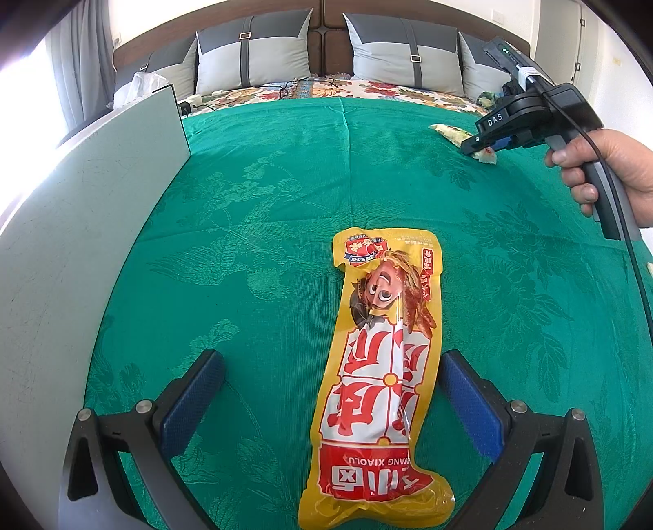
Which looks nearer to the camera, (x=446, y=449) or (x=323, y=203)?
(x=446, y=449)

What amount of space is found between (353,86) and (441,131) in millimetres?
751

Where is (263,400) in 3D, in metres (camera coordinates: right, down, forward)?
(-0.030, 0.054, 0.101)

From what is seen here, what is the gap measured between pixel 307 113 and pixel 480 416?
39.6cm

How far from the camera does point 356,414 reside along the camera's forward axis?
82mm

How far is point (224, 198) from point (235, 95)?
0.905m

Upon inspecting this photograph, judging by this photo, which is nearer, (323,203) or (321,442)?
(321,442)

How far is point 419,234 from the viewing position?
0.470 ft

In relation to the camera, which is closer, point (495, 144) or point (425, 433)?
point (425, 433)

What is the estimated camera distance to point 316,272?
142 millimetres

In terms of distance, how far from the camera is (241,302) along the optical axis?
0.429 ft

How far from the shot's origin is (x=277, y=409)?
9.9 cm

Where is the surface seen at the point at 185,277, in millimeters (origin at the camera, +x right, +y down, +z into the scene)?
(-91, -2, 140)

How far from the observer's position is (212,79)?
2.567ft

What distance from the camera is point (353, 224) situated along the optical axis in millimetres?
166

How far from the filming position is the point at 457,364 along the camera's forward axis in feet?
0.302

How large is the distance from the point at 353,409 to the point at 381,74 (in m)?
1.225

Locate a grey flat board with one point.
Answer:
(82, 228)
